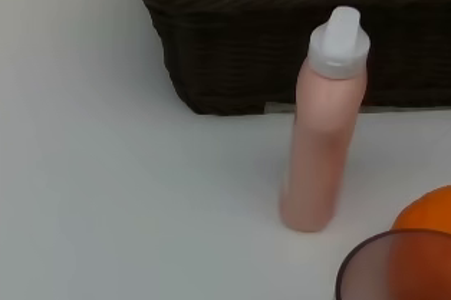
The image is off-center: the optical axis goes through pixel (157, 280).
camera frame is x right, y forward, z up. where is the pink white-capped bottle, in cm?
(8.3, 42.6, 7.7)
